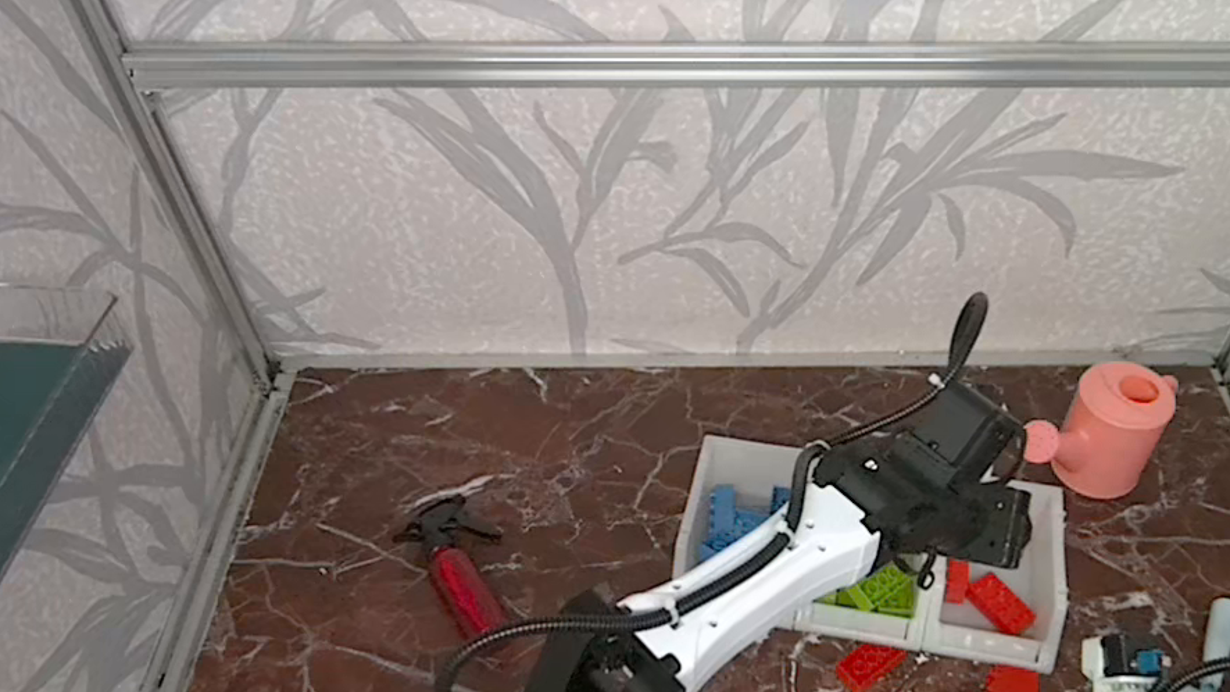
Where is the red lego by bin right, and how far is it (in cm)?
(862, 664), 95.7 cm
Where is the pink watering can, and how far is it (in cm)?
(1116, 418), 102.4 cm
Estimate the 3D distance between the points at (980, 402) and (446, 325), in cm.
72.7
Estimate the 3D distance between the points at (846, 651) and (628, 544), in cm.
25.2
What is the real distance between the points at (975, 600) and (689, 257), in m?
0.490
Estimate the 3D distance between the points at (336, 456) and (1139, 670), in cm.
85.1
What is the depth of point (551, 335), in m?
1.249
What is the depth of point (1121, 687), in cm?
72.4
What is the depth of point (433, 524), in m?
1.056
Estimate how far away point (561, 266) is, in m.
1.169
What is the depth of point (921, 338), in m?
1.256
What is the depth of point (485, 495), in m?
1.110
